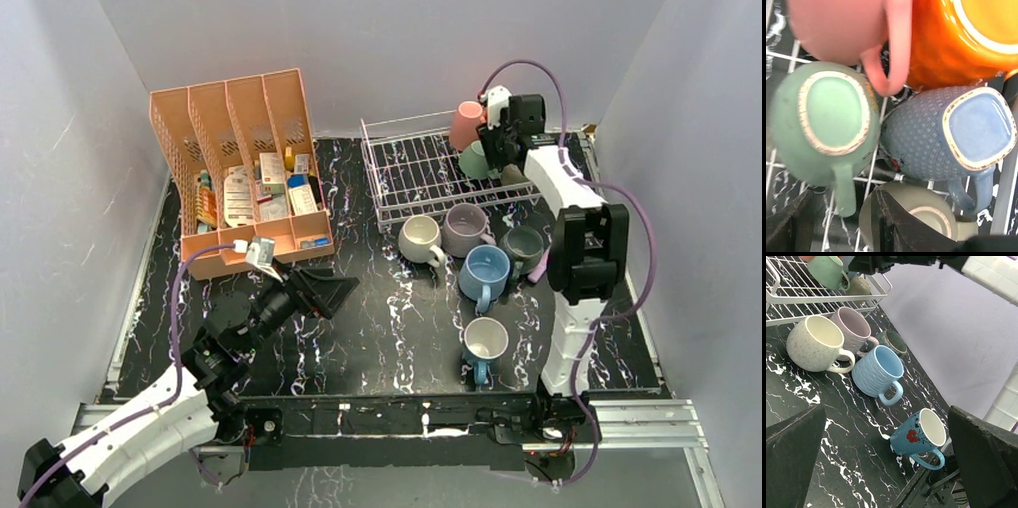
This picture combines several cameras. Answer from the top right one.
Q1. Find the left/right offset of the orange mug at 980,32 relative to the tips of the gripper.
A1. Right: 7.7 cm

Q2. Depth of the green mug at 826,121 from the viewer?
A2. About 16.1 cm

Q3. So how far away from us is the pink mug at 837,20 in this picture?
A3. About 16.5 cm

